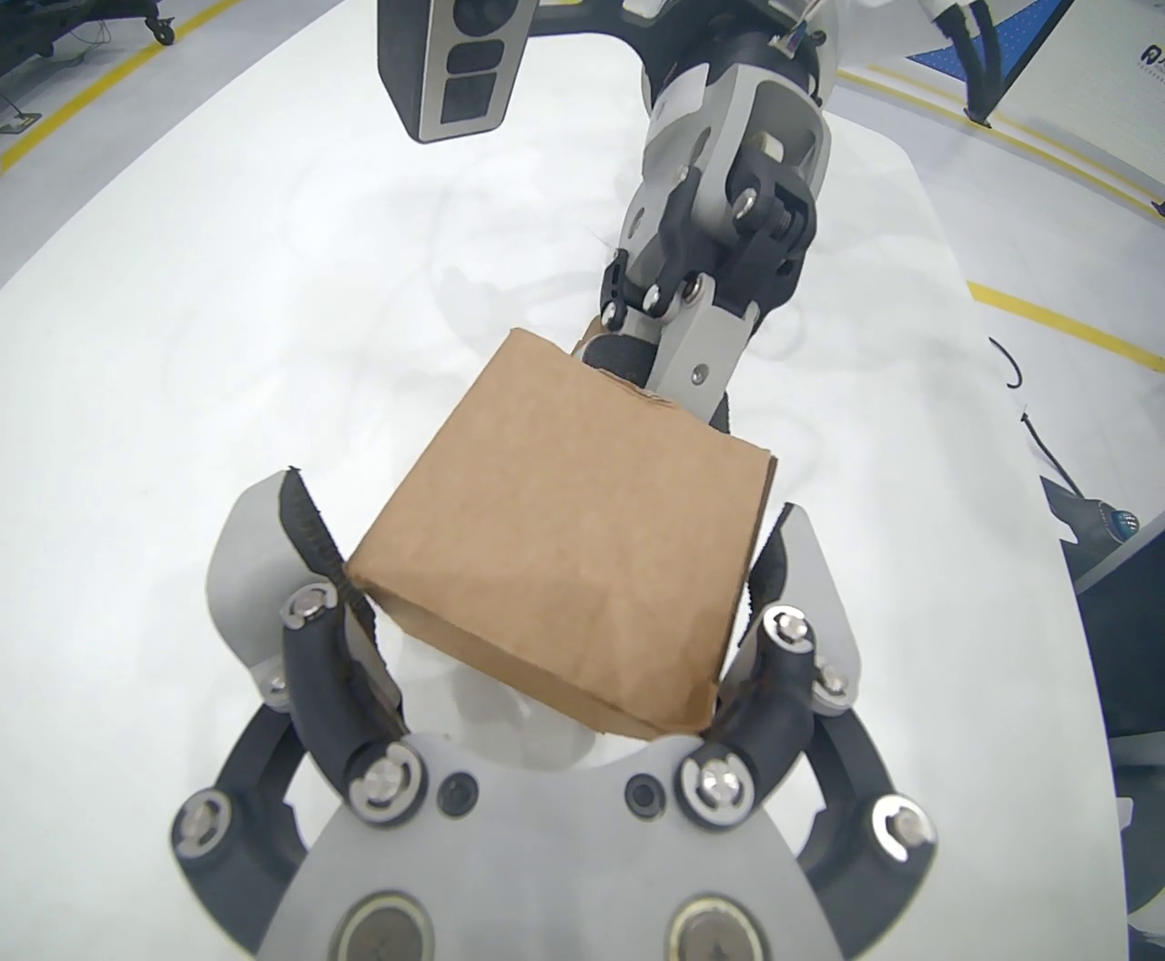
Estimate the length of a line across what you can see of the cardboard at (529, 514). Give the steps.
True span ≈ 8.2 cm
Edge pixels: (419, 458), (733, 617)
Span in pixels = √((733 - 419)² + (617 - 458)²) = 352 px
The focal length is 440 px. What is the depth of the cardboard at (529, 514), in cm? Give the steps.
Depth = focal length × true span / span in pixels = 440 × 8.2 / 352 = 10.2 cm
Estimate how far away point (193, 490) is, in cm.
16.8
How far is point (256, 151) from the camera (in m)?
0.26
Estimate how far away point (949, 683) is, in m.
0.19
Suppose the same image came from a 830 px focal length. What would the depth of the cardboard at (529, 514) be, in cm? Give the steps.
Depth = focal length × true span / span in pixels = 830 × 8.2 / 352 = 19.3 cm
